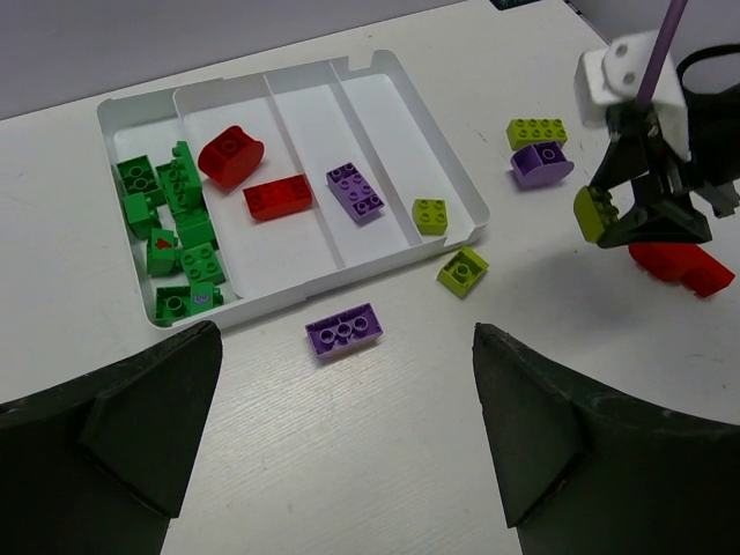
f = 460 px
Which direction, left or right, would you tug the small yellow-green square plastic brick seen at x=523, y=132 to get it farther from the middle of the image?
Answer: right
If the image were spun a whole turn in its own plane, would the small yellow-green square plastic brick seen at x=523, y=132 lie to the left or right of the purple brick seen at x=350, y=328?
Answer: right
